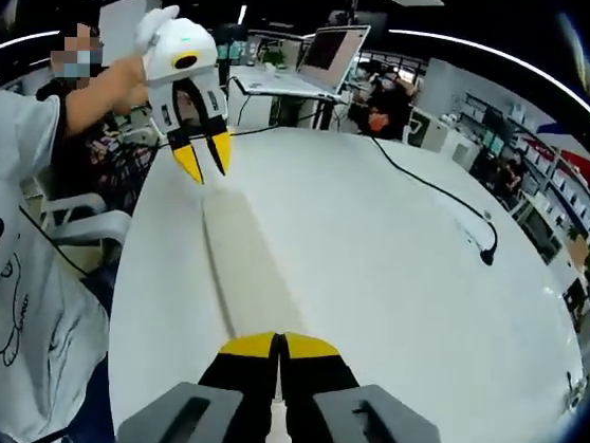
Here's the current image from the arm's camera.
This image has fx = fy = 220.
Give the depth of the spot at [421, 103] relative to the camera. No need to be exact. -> approx. 4.03 m
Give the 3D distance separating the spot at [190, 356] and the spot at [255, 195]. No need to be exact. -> approx. 0.24 m
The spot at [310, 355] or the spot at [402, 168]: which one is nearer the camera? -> the spot at [310, 355]
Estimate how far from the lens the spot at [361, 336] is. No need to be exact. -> approx. 0.19 m
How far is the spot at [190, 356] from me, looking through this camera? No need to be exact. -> approx. 0.15 m
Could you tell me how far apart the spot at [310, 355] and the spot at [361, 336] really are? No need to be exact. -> approx. 0.14 m
